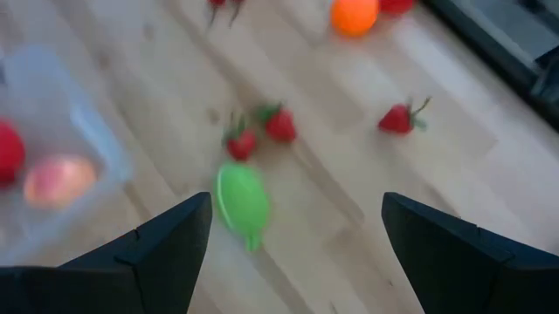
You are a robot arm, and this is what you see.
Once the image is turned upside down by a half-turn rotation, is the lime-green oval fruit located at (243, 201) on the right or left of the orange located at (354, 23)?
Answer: right
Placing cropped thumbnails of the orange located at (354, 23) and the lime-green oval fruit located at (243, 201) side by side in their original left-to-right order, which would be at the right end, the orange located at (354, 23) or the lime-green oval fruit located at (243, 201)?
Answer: the orange
